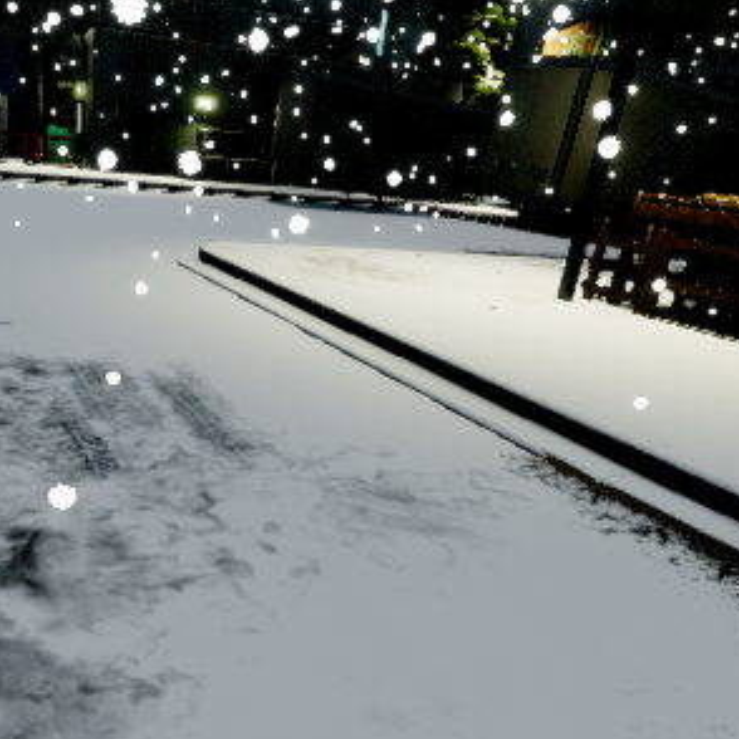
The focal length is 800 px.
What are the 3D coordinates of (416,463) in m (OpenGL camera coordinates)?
(0.32, -0.71, -6.04)

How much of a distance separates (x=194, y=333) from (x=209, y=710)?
6538 millimetres

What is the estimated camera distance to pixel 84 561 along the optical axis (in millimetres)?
3829

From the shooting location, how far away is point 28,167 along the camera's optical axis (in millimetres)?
30010

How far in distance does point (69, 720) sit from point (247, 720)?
0.68 m

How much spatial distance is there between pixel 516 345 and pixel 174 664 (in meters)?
6.86

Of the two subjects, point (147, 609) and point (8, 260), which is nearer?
point (147, 609)

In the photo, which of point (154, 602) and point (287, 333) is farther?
point (287, 333)

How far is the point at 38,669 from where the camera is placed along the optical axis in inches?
116

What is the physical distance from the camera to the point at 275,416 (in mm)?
6643

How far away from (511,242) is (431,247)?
4.92 meters

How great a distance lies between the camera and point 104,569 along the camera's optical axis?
150 inches

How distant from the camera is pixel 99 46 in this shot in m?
31.2

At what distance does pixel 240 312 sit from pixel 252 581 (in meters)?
6.91

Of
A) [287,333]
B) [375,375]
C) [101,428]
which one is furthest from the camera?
[287,333]

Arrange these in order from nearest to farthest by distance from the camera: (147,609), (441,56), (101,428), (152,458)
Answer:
(147,609) → (152,458) → (101,428) → (441,56)

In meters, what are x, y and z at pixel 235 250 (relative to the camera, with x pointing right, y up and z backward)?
(-2.42, 2.05, -14.33)

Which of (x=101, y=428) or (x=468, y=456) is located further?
(x=468, y=456)

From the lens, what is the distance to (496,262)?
683 inches

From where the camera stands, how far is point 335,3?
29.0 ft

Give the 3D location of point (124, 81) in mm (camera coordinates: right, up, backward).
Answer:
(-9698, 11076, -32173)

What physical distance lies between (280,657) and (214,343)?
579 cm

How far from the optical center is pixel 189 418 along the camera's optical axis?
6.23 m
